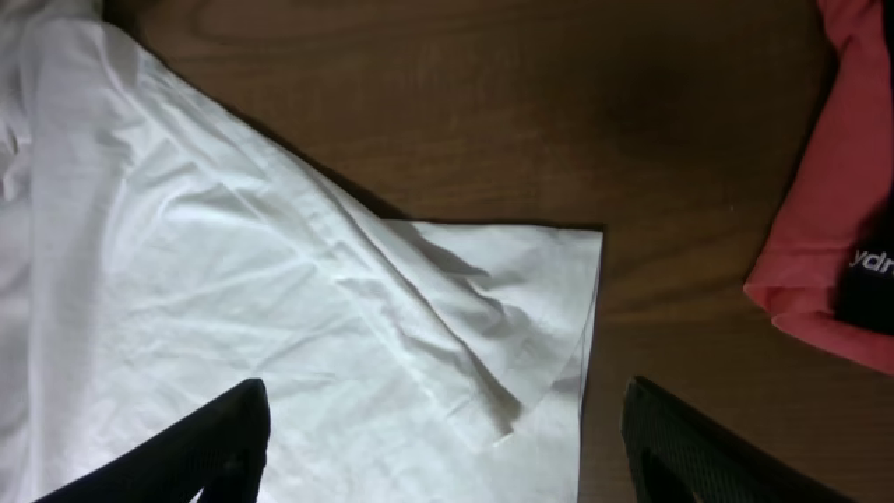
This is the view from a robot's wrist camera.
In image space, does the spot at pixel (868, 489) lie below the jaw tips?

yes

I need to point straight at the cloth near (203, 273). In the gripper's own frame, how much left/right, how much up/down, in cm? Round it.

left: 18, then down: 8

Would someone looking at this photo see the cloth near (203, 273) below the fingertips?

no

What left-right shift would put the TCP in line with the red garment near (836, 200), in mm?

right: 195

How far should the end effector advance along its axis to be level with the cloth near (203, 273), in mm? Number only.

225

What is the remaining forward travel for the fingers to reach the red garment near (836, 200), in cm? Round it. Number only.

14

